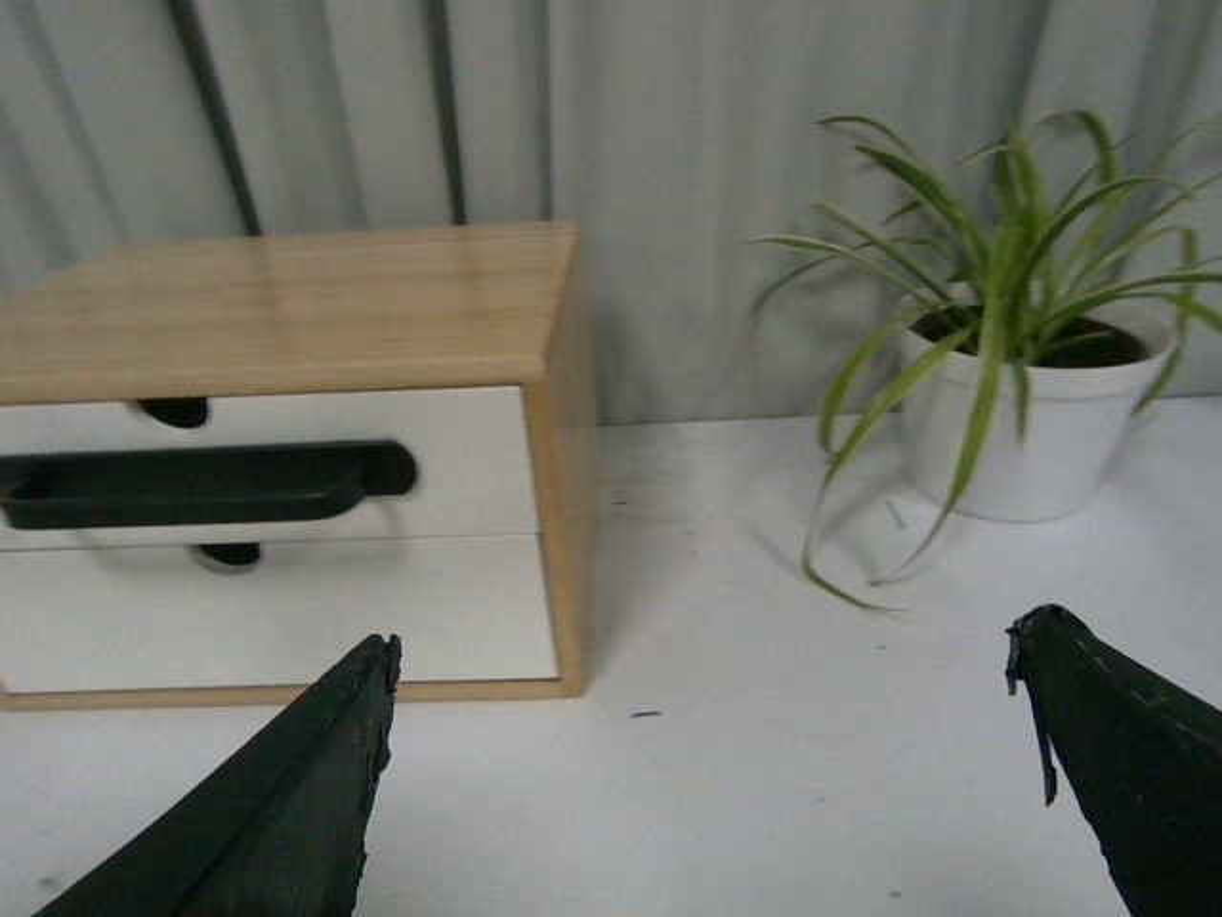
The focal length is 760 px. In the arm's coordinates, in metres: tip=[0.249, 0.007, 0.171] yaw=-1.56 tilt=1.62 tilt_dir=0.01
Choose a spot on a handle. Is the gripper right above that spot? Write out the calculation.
Handle: pixel (193, 480)
Where the gripper would land: below the image
Offset right in the image ≈ -0.204 m
Offset up in the image ≈ 0.223 m
Image right, in the arm's axes = (cos(yaw), sin(yaw)) = (cos(-1.56), sin(-1.56)) = (0.011, -1.000)
Image up, in the arm's axes = (-sin(yaw), cos(yaw)) = (1.000, 0.011)
Move = offset right × image right + offset up × image up = -0.204 × (0.011, -1.000) + 0.223 × (1.000, 0.011) = (0.221, 0.206) m
Goal = tip + move = (0.249, 0.007) + (0.221, 0.206) = (0.470, 0.213) m
Distance to move = √(0.221² + 0.206²) = 0.302 m
Lined up (within 0.02 m)? 0.302 ≥ 0.02, so no
